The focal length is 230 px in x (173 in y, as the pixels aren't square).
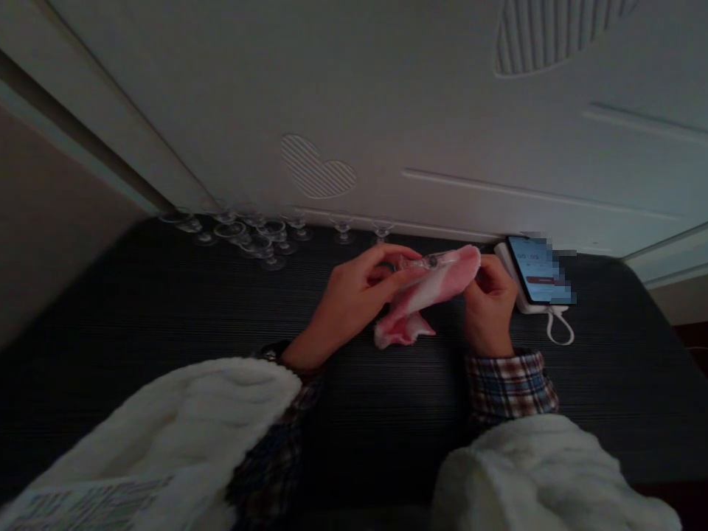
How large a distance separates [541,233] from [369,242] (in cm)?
26.8

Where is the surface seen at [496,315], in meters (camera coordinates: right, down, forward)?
(0.131, 0.062, 0.193)

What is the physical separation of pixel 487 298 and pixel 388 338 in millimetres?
112

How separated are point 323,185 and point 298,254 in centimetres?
12.5

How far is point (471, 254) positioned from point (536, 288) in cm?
16.0

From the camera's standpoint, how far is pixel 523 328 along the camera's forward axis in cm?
27.6

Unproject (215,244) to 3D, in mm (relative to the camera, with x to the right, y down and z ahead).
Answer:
(-177, -37, 369)

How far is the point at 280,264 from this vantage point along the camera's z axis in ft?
1.122

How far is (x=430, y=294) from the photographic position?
0.689 feet

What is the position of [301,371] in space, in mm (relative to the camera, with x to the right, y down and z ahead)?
(-39, 108, 195)

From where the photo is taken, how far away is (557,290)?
0.258 metres

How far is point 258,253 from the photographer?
0.313 m

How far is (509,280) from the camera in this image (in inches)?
7.71

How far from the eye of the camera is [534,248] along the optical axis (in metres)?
0.300

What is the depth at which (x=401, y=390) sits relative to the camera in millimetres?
275

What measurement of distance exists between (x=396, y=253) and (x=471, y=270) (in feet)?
0.229

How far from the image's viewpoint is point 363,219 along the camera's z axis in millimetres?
318
